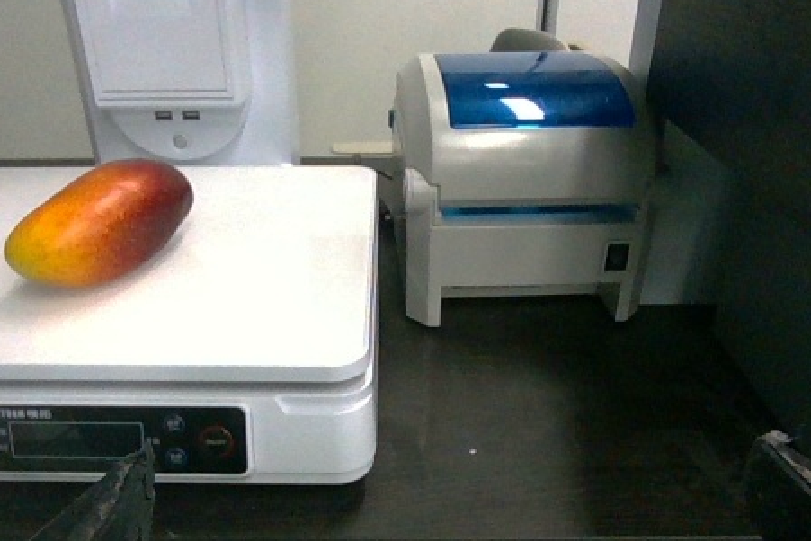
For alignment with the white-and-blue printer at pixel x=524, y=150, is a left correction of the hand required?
No.
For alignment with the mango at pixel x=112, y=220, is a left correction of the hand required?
Yes.
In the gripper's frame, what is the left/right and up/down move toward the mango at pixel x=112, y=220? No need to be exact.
To center the mango at pixel x=112, y=220 on the tool axis, the gripper moves 6 inches to the left and 3 inches down.
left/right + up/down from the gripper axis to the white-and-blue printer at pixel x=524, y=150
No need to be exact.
Move the gripper 3 inches to the right and 3 inches down.
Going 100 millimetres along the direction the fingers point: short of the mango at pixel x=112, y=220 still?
Yes.
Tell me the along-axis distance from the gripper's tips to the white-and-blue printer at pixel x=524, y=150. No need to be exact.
Estimated 15 inches.
